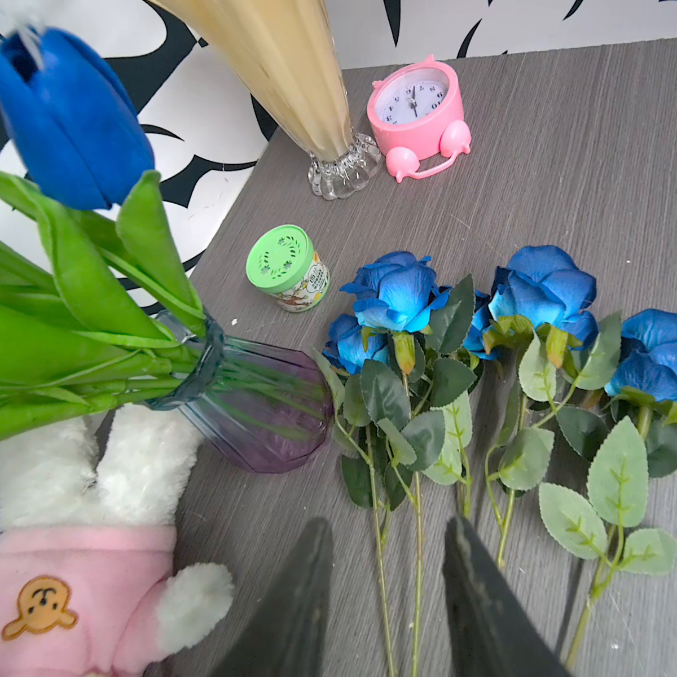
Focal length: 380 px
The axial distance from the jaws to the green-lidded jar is 0.275 m.
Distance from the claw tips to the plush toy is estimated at 0.279 m.
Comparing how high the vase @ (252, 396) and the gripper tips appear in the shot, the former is higher.
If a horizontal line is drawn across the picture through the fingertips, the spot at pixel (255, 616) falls below it.
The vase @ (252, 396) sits 0.168 m from the gripper's fingertips.
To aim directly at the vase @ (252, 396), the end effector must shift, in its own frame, down.
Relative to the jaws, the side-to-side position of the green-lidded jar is 0.088 m to the left.
